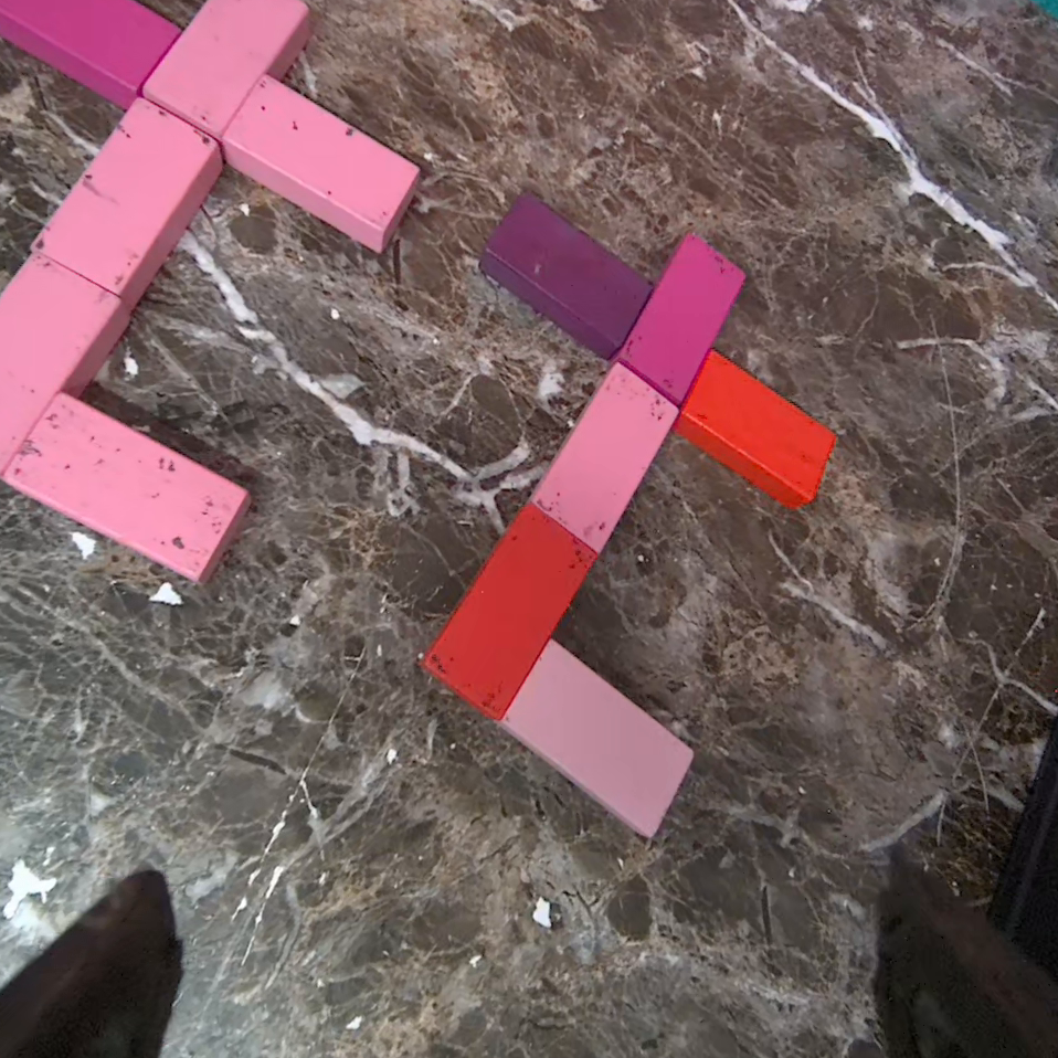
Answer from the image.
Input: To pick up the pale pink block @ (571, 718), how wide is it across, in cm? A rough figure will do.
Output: about 3 cm
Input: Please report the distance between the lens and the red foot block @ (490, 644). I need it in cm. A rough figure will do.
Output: about 24 cm
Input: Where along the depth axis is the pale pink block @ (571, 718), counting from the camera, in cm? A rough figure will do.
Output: about 24 cm
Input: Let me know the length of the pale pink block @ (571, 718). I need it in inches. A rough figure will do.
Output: about 2 in
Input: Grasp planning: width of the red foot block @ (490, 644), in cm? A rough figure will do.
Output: about 3 cm
